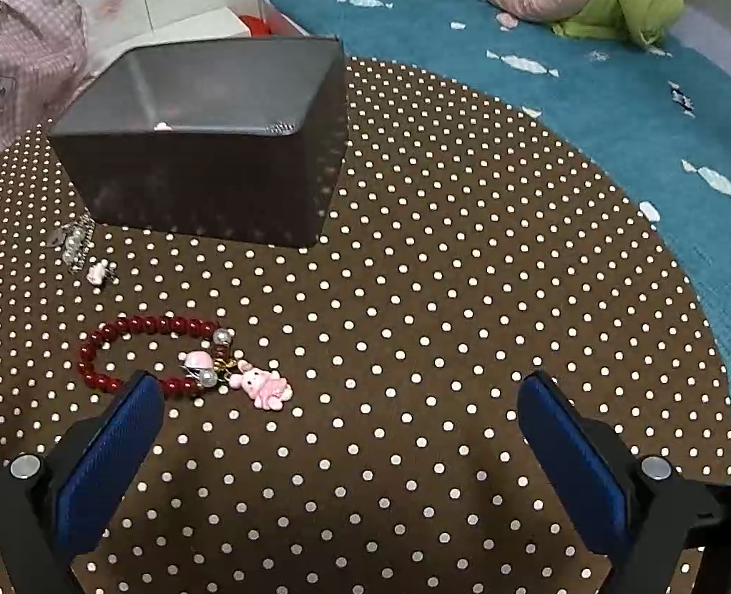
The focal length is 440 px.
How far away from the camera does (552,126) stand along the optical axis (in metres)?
0.720

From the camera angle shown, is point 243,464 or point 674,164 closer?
point 243,464

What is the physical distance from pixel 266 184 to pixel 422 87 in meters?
0.175

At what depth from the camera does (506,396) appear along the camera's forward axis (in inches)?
6.67

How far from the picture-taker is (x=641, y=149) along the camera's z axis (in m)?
0.687

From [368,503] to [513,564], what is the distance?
0.059 metres

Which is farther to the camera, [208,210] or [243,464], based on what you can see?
[208,210]

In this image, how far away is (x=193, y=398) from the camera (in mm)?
171

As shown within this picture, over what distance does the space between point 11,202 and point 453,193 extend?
0.308 m

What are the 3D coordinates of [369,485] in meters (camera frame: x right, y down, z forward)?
(0.002, 0.069, 0.152)

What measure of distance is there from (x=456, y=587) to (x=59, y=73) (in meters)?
1.223

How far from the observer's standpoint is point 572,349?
7.06 inches

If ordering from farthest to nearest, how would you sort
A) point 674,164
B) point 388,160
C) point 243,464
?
1. point 674,164
2. point 388,160
3. point 243,464

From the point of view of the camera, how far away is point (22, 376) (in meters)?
0.170

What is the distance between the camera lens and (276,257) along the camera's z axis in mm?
210

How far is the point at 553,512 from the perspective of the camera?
14.2cm

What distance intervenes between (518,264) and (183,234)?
0.173m

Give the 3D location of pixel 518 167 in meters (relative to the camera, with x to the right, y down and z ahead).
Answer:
(0.092, -0.075, 0.244)

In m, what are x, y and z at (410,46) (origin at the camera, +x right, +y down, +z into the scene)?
(0.112, -0.568, 0.891)

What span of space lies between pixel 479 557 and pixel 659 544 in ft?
0.331

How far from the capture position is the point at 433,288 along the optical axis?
0.199 m

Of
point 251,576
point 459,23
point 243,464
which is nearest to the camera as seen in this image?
point 251,576
